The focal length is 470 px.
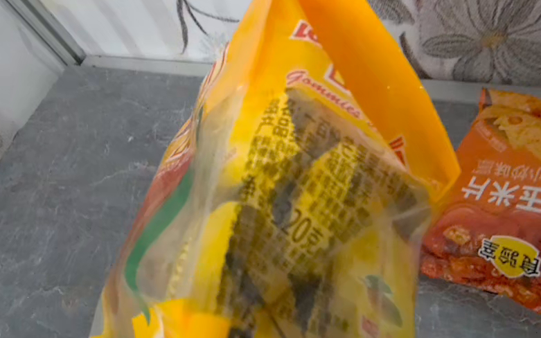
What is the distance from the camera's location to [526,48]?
391 mm

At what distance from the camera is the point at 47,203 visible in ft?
1.774

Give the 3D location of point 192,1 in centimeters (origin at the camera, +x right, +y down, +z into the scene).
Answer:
(-8.9, -18.0, 50.9)

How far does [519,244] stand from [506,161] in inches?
2.23

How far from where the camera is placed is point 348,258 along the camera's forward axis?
0.358 ft

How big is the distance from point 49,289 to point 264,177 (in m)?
0.448

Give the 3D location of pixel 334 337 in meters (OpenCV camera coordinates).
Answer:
(0.012, 0.031, 0.103)

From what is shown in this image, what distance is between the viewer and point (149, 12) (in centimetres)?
55.5

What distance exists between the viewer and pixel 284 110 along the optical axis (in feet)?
0.357

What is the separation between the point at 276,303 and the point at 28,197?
0.555 metres

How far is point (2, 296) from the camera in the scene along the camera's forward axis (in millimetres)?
489

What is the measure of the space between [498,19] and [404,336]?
33.2 cm

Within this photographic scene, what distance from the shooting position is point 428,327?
1.095ft

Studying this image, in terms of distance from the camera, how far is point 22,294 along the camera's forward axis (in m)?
0.480

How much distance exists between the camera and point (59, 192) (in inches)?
21.34

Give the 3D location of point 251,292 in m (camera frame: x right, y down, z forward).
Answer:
(-0.005, 0.022, 0.095)
